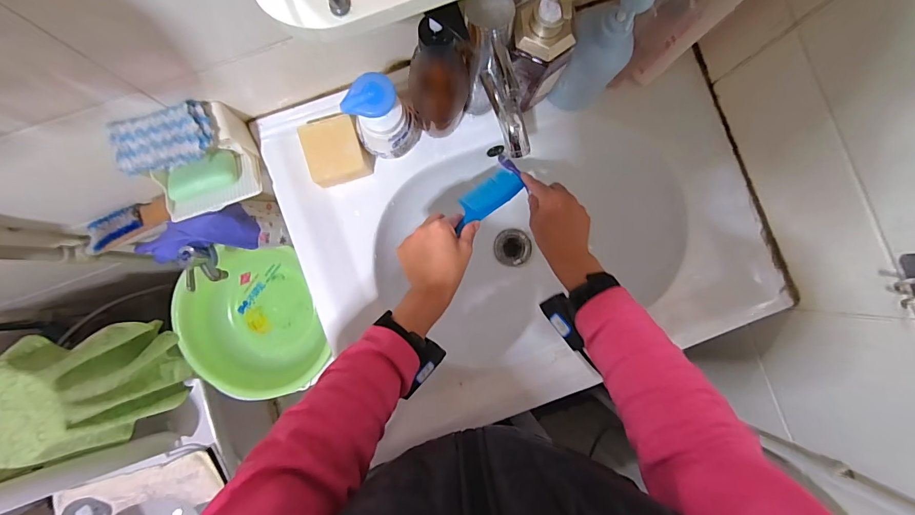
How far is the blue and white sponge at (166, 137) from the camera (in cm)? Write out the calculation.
Endpoints: (113, 152), (211, 124)
Physical size: about 11.2 cm
Size in the image = sqrt((211 - 113)^2 + (152 - 124)^2) = 102 px
Focal length: about 410 px
Distance from the camera = focal length * physical size / size in the image = 410 * 11.2 / 102 = 45.0 cm
